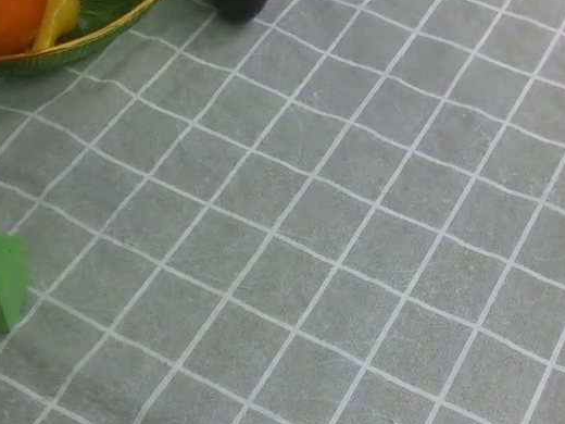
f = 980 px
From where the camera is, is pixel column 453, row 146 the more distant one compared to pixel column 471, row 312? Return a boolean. True
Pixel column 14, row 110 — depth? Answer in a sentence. The camera is 59.0cm from pixel column 14, row 110.
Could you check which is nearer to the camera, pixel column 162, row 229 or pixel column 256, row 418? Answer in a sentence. Pixel column 256, row 418 is nearer the lens.
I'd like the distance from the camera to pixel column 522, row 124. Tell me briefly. Somewhere near 61.8cm.
